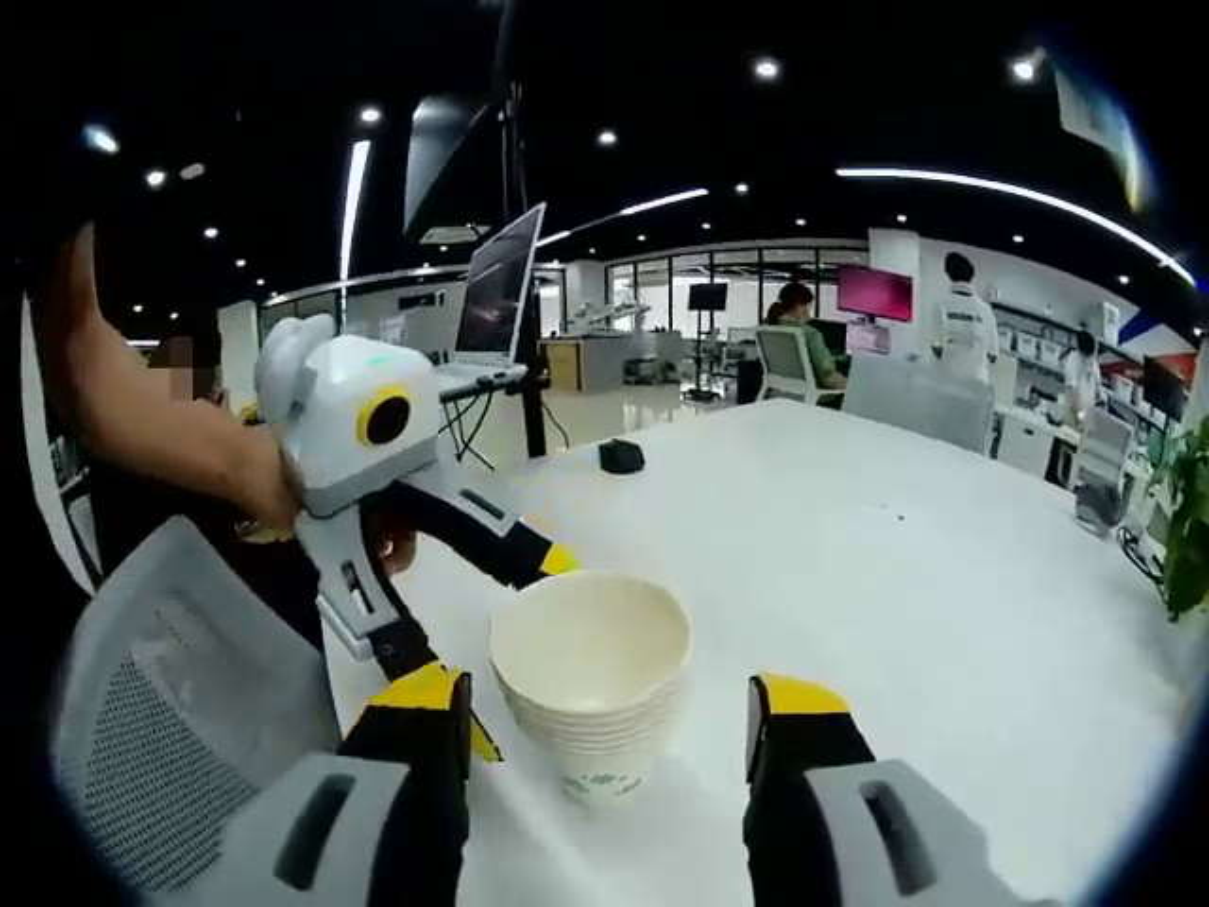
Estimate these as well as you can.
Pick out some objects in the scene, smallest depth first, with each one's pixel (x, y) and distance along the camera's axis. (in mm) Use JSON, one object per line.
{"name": "white paper cup", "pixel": [620, 735], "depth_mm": 115}
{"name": "laptop", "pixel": [497, 284], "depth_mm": 566}
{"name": "black computer mouse", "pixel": [618, 456], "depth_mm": 589}
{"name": "white office chair", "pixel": [783, 352], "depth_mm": 1895}
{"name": "pink screen monitor", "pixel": [862, 290], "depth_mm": 2130}
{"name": "wooden cabinet", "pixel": [563, 356], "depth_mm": 4998}

